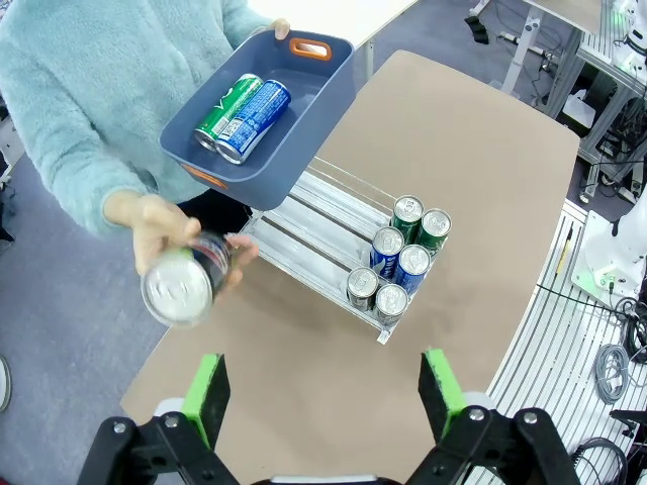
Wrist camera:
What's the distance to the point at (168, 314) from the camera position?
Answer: Around 0.33 meters.
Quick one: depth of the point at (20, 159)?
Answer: Around 2.23 meters.
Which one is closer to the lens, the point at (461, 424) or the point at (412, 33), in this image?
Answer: The point at (461, 424).
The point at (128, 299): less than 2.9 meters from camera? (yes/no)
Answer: Yes.
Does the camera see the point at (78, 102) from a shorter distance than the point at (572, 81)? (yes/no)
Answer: Yes.
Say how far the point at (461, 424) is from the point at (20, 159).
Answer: Around 3.46 meters.
